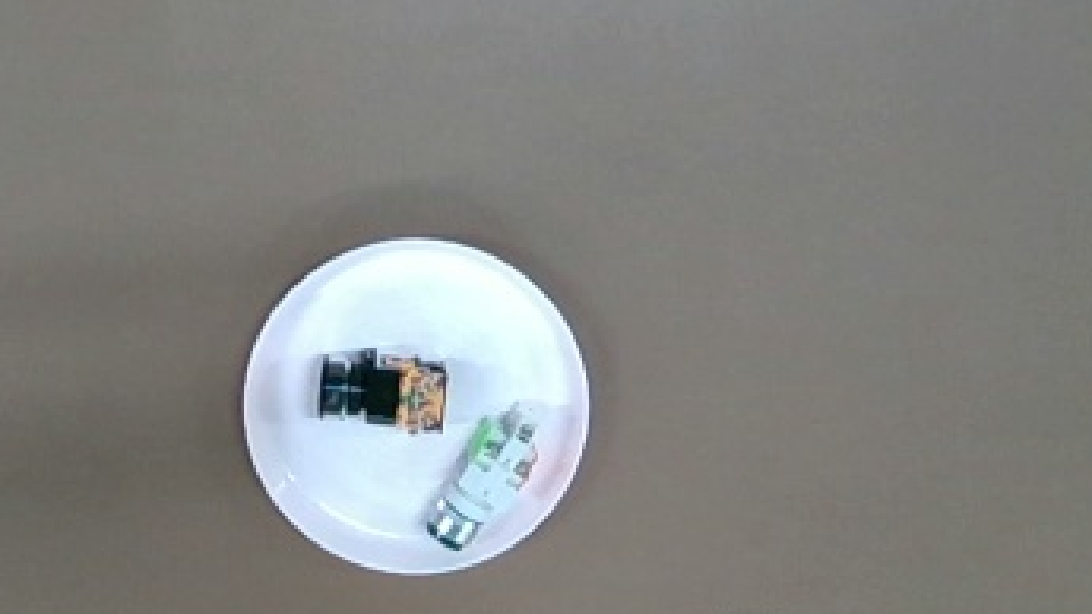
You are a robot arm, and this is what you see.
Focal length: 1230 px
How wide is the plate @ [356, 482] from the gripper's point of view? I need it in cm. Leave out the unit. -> 18.4
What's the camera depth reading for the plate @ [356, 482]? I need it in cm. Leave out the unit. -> 67.3
